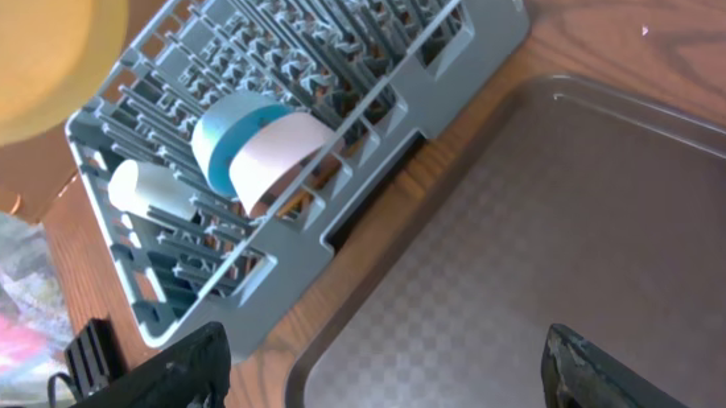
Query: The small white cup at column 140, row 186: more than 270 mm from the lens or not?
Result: yes
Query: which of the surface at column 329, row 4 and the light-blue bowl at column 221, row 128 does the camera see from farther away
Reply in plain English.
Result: Probably the surface at column 329, row 4.
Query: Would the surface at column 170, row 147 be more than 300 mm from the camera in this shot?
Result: yes
